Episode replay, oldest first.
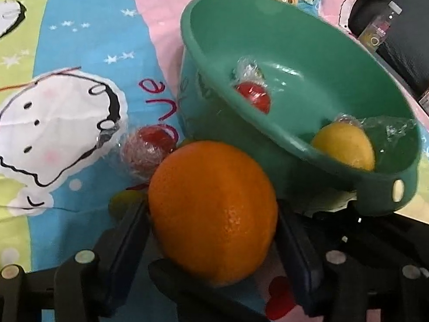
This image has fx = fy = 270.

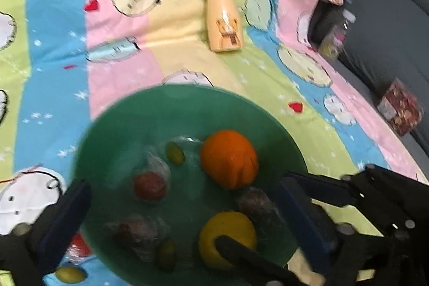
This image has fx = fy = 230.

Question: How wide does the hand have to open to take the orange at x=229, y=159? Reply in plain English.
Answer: Maybe 67 mm.

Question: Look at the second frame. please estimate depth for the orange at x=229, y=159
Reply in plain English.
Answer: Roughly 218 mm from the viewpoint.

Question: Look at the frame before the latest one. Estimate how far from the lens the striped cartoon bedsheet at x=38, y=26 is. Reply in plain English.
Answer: Its depth is about 229 mm.

